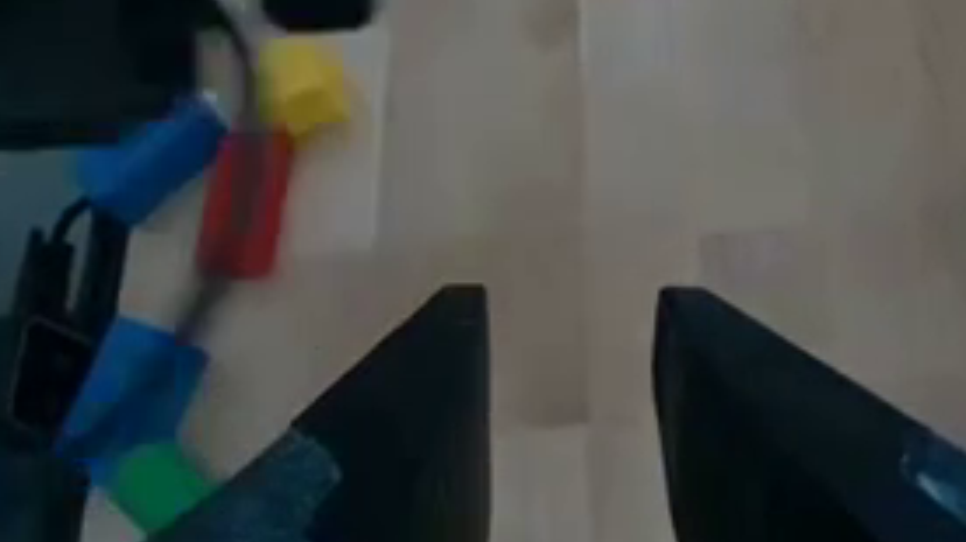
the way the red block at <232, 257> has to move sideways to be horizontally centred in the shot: right.
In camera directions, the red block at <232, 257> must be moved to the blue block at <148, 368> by 2 cm to the left, 4 cm down and 4 cm back.
